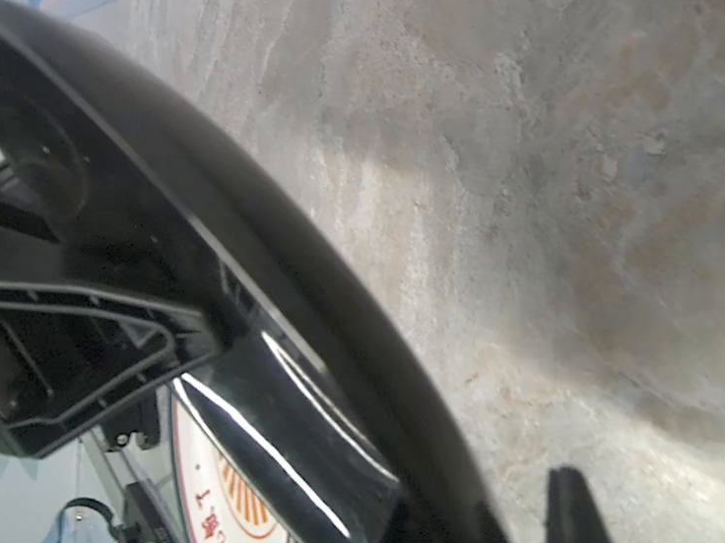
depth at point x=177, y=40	50.2 centimeters.
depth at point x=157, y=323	18.3 centimeters.
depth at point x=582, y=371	20.0 centimeters.
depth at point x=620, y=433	19.1 centimeters.
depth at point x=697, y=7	15.3 centimeters.
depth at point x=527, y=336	21.9 centimeters.
